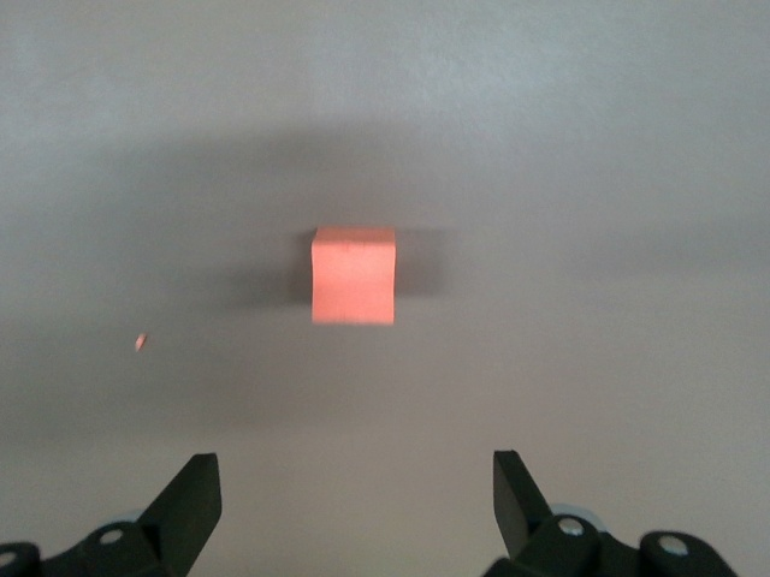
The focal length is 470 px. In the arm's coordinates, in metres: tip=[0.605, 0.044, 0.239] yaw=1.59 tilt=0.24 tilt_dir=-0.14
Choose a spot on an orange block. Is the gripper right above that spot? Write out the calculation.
Orange block: pixel (354, 259)
Where the gripper would land: (380, 283)
Gap right in the picture ≈ -0.019 m
Gap up in the picture ≈ 0.018 m
Picture right, in the arm's axes = (cos(yaw), sin(yaw)) = (cos(1.59), sin(1.59)) = (-0.019, 1.000)
Picture up, in the arm's axes = (-sin(yaw), cos(yaw)) = (-1.000, -0.019)
Move = gap right × picture right + gap up × picture up = -0.019 × (-0.019, 1.000) + 0.018 × (-1.000, -0.019) = (-0.018, -0.019) m
Target = tip + move = (0.605, 0.044) + (-0.018, -0.019) = (0.587, 0.025) m
Distance to move = √((-0.018)² + (-0.019)²) = 0.026 m
Lined up (within 0.02 m)? 0.026 ≥ 0.02, so no
